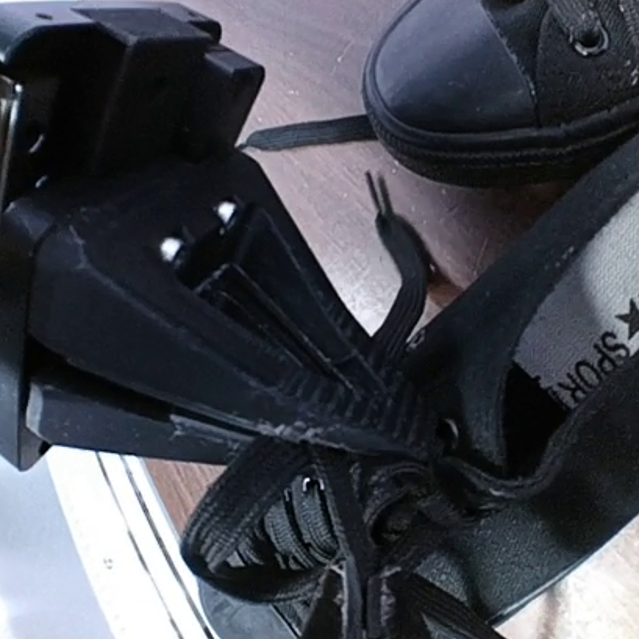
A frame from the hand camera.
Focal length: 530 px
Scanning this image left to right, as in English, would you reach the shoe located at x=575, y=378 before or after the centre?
After.
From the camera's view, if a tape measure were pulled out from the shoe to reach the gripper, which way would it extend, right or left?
Left.
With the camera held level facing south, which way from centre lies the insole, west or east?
West.
